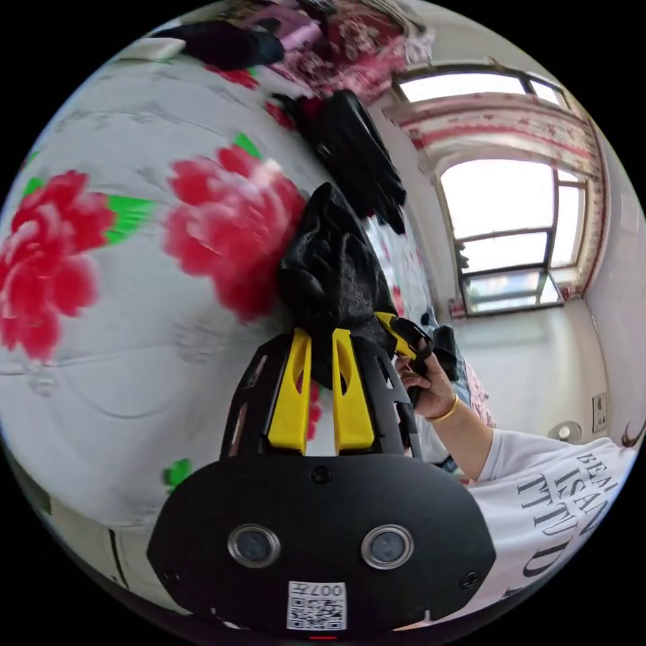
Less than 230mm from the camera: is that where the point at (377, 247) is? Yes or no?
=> no
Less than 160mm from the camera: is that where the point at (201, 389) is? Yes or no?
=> yes
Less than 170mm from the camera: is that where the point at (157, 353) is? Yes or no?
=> yes
